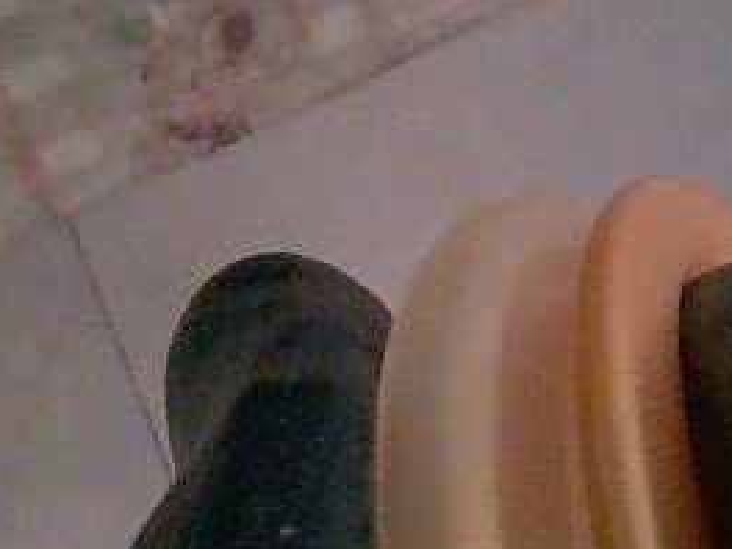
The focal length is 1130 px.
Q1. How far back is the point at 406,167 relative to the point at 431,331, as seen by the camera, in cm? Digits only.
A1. 56.3

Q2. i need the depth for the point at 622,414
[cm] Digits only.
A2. 7.0

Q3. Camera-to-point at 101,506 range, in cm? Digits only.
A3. 67.2

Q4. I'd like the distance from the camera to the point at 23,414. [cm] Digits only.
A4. 67.8

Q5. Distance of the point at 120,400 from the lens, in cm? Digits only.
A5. 67.1

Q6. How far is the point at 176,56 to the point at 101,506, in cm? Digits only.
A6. 26.7

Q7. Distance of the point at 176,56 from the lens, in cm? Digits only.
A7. 66.0

